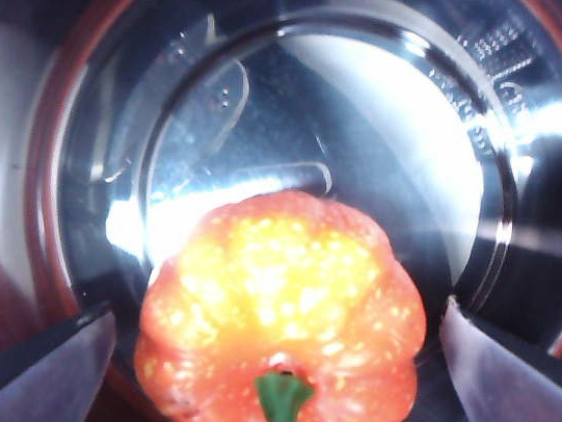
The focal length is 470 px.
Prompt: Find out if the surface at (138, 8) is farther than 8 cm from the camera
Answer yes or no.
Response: yes

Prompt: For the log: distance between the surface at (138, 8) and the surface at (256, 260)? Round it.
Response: 8 cm

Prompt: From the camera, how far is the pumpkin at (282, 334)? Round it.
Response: 10 cm

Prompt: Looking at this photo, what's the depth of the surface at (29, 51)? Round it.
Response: 12 cm

